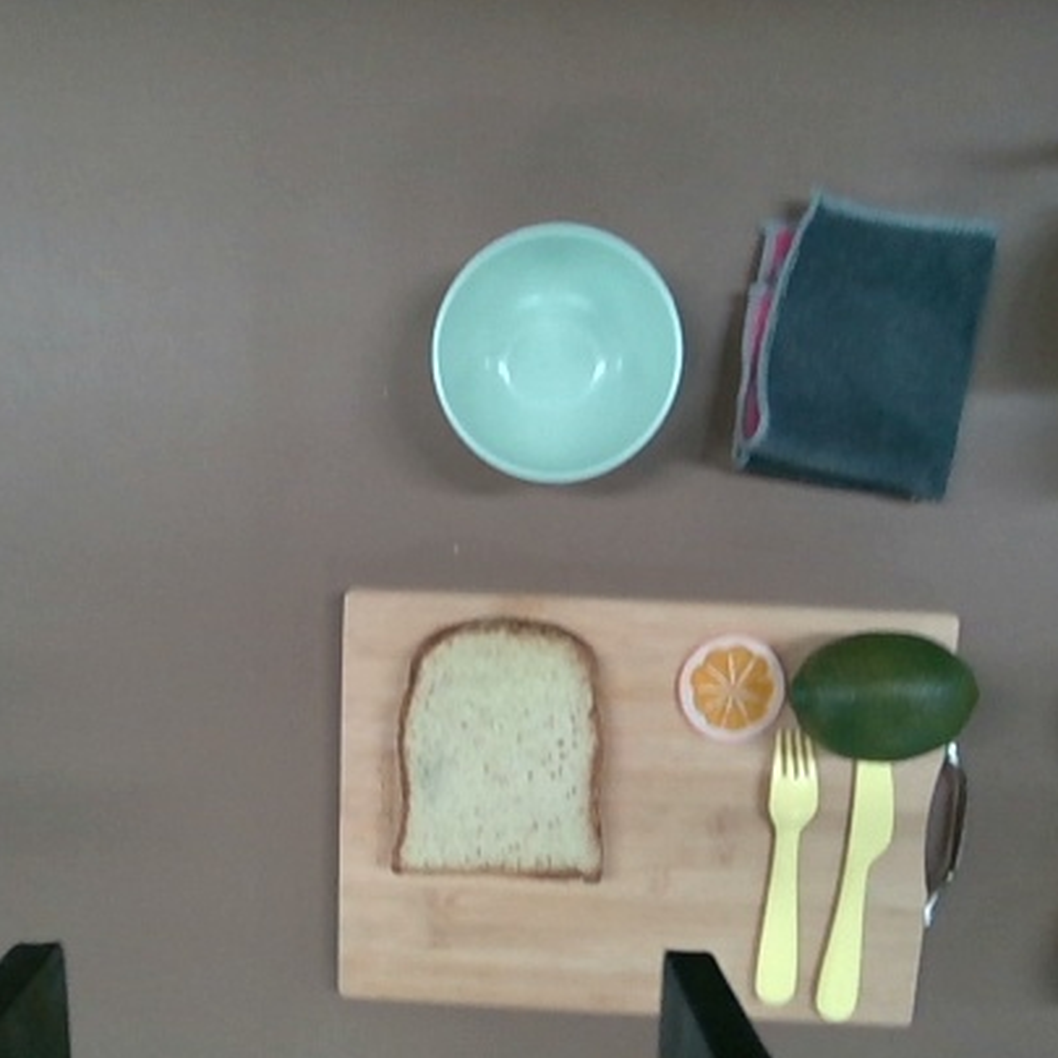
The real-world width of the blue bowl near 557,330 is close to 12 centimetres.
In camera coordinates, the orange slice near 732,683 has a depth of 54 centimetres.
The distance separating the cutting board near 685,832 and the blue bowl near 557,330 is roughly 28 centimetres.
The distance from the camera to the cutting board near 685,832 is 56 centimetres.
